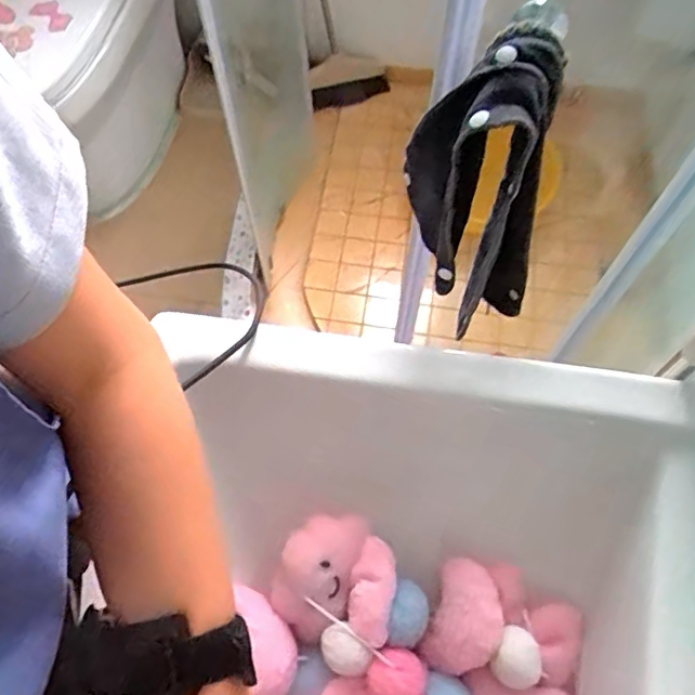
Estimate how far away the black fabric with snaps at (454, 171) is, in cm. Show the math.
Endpoints: (513, 23), (456, 339)
True size ≈ 26.8 cm
Apparent size = √((513 − 456)² + (339 − 23)²) = 321 px
Focal length ≈ 610 px
Distance from the camera = focal length × true size / apparent size = 610 × 26.8 / 321 = 50.9 cm
